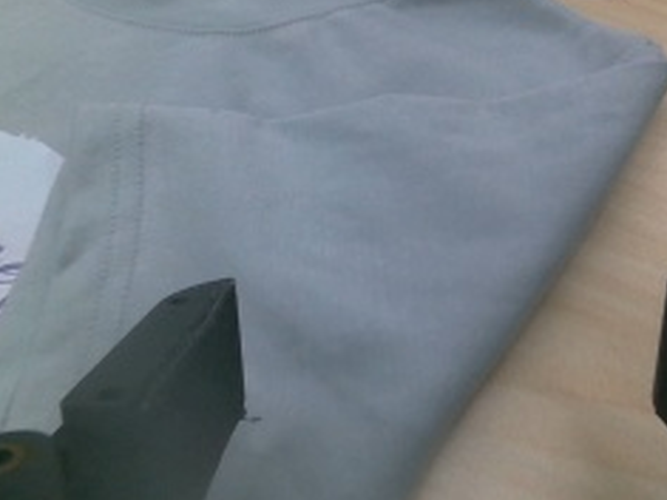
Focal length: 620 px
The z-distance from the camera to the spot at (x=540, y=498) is 11 centimetres.
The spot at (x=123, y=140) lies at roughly 16 centimetres from the camera.
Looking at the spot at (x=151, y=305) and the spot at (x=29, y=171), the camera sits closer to the spot at (x=151, y=305).
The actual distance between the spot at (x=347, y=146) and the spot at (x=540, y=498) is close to 9 centimetres.
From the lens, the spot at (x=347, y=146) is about 15 centimetres away.
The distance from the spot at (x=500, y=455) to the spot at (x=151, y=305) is 8 centimetres.
